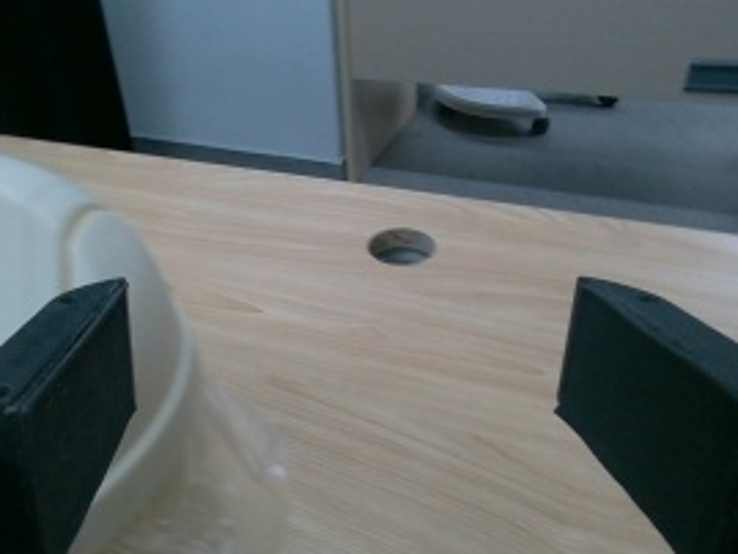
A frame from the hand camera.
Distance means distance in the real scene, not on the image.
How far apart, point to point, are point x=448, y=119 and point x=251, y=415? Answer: 1.85 m
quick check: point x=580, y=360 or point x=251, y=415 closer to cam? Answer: point x=580, y=360
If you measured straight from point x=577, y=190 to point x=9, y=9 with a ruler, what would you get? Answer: 1.55 m
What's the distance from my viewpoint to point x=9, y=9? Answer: 1.44 m
